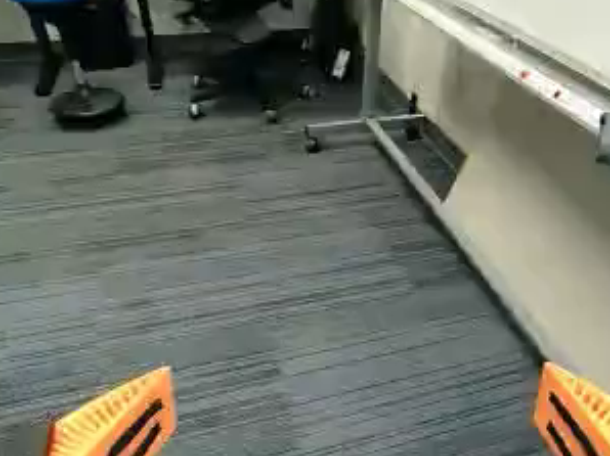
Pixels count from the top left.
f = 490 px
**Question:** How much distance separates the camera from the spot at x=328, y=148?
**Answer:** 2.15 m.

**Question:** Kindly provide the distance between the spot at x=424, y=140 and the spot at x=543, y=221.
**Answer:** 1.03 m.

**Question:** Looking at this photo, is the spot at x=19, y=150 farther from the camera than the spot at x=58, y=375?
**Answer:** Yes.

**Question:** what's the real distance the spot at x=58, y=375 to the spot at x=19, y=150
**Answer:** 1.30 m.

